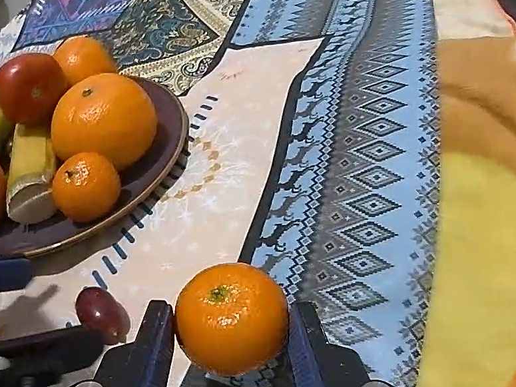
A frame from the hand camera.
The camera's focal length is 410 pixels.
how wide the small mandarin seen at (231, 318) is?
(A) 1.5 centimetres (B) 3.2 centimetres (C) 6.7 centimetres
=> (B) 3.2 centimetres
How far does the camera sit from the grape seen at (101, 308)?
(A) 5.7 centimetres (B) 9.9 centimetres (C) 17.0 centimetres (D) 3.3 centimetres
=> (C) 17.0 centimetres
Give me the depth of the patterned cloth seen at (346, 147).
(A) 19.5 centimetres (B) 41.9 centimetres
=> (A) 19.5 centimetres
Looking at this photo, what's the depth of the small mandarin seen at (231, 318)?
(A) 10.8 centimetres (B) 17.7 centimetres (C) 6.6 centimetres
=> (A) 10.8 centimetres
